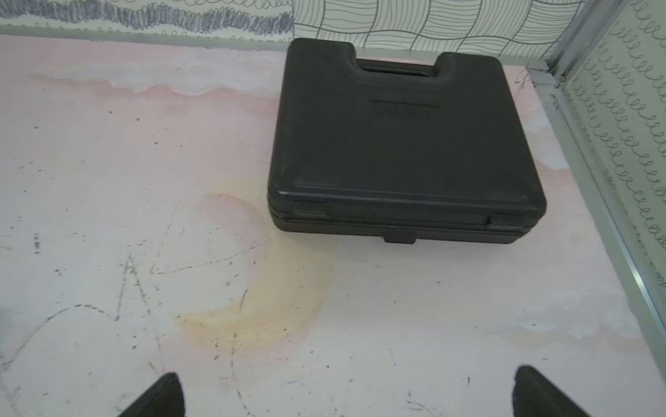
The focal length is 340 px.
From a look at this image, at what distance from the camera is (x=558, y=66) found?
47.7cm

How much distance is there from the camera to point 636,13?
38.8 centimetres

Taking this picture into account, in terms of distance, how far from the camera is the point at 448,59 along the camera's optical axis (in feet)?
1.130

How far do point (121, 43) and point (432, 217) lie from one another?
1.373 feet

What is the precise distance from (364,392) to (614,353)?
0.703 ft

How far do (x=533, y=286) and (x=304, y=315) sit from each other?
0.207 meters

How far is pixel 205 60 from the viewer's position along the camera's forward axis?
0.415 meters

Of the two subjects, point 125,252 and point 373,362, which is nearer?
point 373,362

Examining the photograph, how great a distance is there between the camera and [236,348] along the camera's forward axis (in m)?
0.266

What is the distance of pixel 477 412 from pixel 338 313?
12.4 centimetres

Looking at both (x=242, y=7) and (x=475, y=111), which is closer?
(x=475, y=111)

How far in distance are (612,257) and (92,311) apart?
0.477 m

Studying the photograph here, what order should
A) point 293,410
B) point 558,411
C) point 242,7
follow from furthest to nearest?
point 242,7 → point 293,410 → point 558,411

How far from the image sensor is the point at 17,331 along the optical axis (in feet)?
0.860

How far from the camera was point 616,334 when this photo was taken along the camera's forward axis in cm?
28.9

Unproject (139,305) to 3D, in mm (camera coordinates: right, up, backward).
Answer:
(-153, -71, -277)

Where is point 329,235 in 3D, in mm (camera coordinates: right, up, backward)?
(-2, -22, -316)

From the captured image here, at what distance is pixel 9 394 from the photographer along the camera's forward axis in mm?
243

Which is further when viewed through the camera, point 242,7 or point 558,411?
point 242,7

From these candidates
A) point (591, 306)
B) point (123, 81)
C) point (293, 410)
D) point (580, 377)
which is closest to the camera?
point (293, 410)

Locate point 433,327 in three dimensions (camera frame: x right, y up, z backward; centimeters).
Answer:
(8.4, -9.1, -28.3)

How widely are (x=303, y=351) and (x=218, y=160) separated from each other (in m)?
0.191

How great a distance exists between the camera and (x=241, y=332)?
27.2 cm
